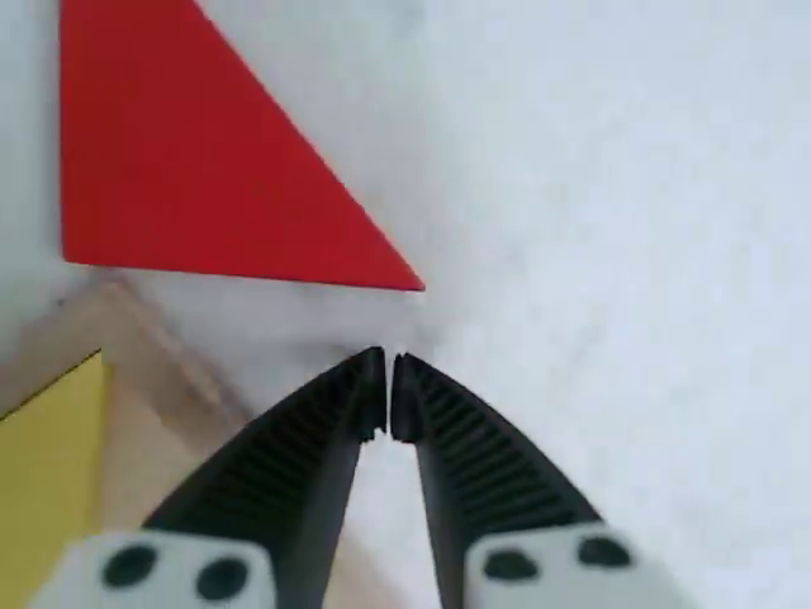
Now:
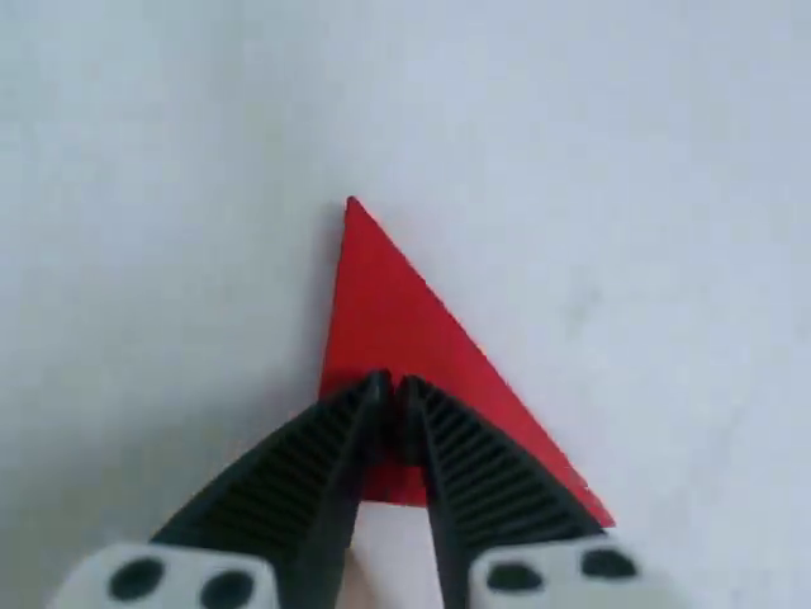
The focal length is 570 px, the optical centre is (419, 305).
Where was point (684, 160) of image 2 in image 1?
out of view
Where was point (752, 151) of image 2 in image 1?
out of view
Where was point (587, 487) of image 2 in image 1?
[415, 274]
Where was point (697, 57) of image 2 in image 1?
out of view
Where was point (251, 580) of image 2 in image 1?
on the gripper
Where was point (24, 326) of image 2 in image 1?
out of view
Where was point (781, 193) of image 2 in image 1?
out of view
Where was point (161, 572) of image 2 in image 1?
on the gripper
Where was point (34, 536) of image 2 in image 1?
out of view
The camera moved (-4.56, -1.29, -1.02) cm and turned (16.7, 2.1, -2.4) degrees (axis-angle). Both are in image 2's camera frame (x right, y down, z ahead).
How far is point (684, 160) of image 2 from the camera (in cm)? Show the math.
Match in image 1: out of view, so can't triangulate
Depth ≈ 15.1 cm
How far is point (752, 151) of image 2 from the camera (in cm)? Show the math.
Match in image 1: out of view, so can't triangulate
Depth ≈ 15.4 cm
